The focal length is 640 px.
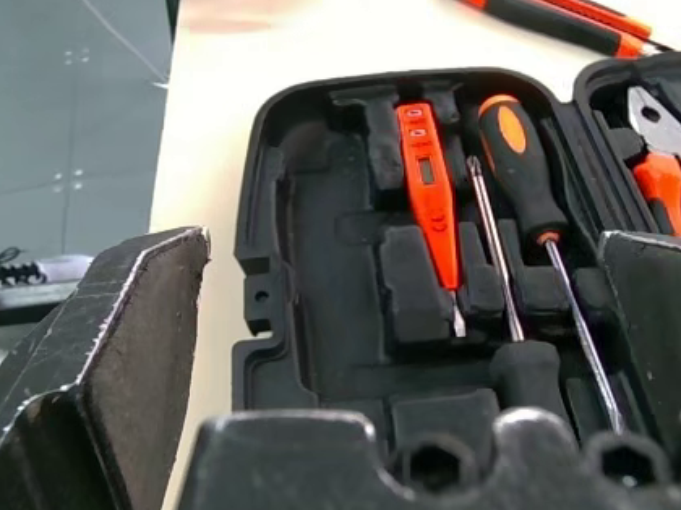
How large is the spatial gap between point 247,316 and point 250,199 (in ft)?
0.185

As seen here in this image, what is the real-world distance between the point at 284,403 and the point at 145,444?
0.458ft

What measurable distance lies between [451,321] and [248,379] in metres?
0.074

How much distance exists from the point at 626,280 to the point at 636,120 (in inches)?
8.70

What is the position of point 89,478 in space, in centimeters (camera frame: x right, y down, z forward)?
(-2.5, 2.2, 6.5)

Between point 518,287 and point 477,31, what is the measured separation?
20.3 cm

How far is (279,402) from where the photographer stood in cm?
21.0

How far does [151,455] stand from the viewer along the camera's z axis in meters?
0.074

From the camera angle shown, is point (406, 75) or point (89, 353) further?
point (406, 75)

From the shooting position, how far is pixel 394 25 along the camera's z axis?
38.1 centimetres

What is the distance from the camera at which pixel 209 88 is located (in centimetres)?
35.0

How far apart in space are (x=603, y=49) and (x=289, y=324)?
0.827ft

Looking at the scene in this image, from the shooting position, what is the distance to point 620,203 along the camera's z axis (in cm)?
24.9

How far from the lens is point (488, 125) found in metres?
0.285

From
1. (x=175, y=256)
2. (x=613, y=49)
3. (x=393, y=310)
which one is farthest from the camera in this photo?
(x=613, y=49)

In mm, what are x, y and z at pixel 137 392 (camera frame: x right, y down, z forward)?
(-22, 15, 71)

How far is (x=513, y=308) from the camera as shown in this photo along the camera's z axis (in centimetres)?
23.0

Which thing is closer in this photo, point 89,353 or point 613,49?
point 89,353

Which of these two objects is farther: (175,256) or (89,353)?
(175,256)

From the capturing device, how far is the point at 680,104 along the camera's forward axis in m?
0.289

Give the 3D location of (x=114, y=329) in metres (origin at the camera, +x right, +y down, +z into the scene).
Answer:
(-0.023, 0.007, 0.066)

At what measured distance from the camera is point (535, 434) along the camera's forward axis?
0.051m

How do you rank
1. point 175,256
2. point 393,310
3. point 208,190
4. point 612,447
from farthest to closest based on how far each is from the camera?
point 208,190, point 393,310, point 175,256, point 612,447
